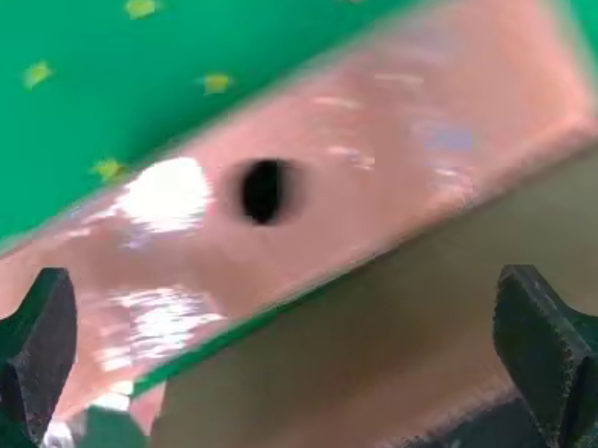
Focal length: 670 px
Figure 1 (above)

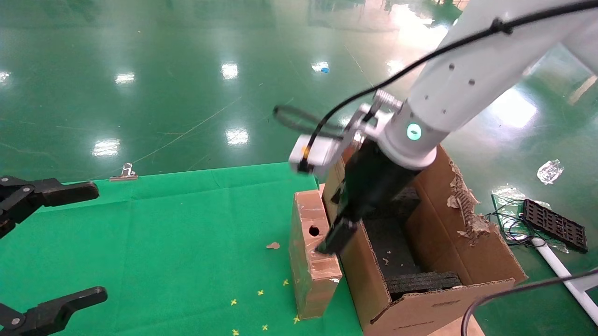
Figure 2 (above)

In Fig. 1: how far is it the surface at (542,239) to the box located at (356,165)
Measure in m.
0.193

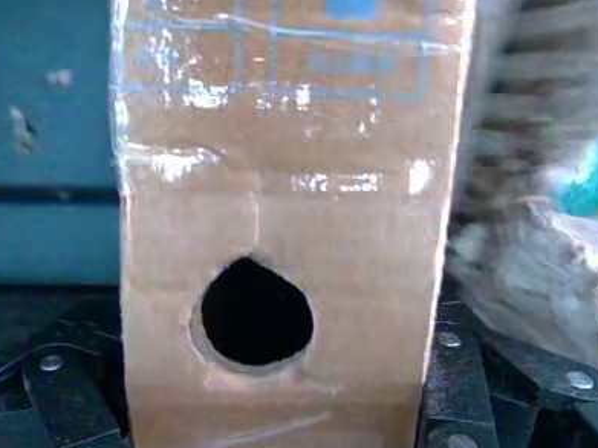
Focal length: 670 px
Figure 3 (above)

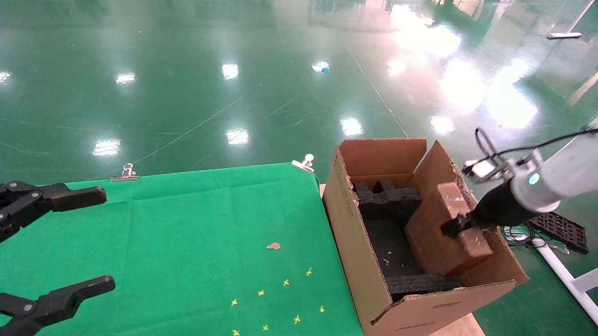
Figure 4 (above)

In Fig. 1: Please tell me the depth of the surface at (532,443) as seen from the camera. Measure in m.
0.461

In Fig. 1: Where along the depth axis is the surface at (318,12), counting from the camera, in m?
0.380

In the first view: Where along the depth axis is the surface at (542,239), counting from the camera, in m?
0.343

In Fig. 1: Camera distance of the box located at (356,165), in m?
0.182

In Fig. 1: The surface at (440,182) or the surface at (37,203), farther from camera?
surface at (37,203)

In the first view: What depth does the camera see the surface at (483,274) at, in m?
0.339

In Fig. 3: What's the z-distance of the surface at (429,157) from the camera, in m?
0.096

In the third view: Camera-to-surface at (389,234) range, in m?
0.099

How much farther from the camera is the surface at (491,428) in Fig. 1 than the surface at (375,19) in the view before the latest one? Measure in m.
0.361

